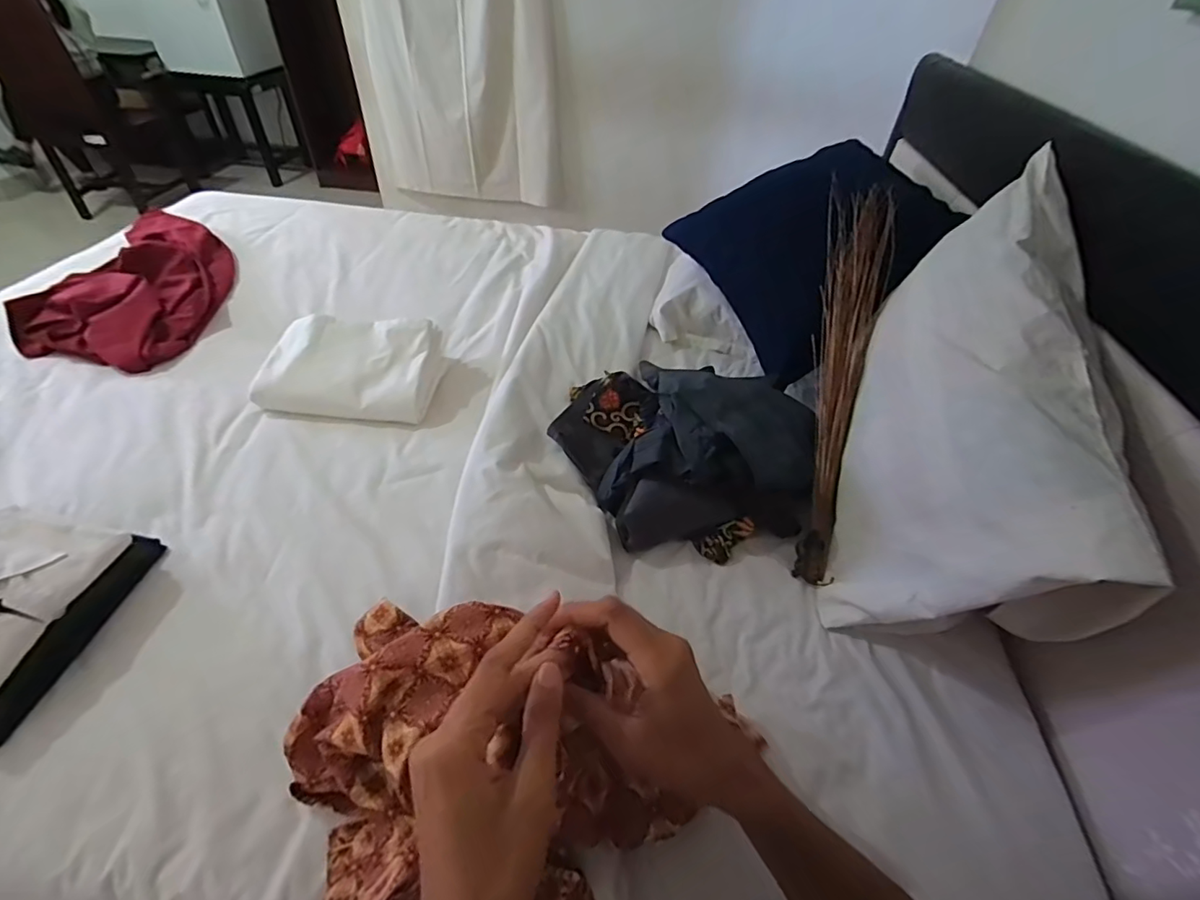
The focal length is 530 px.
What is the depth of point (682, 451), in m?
0.733
